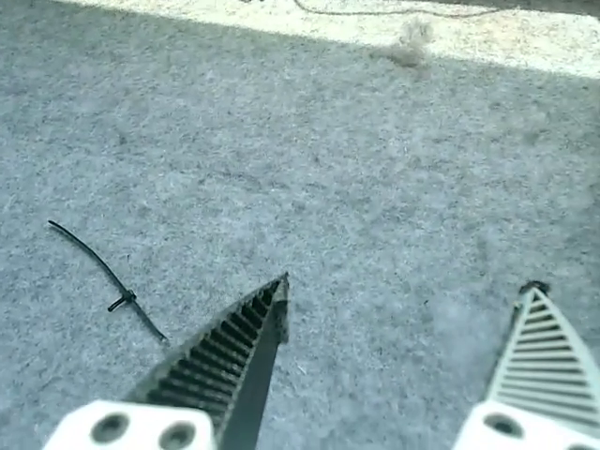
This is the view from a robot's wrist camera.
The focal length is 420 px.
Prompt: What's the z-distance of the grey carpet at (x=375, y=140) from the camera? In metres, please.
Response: It's 0.248 m away.

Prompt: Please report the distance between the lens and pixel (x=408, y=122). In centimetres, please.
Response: Close to 25.2 cm.

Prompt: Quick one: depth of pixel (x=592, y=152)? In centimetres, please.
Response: About 22.6 cm from the camera.

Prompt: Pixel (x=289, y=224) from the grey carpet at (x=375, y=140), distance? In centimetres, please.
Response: That's roughly 7.4 cm.

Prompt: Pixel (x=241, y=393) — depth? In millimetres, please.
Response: Roughly 88 mm.

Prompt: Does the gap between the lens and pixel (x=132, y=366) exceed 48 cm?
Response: no

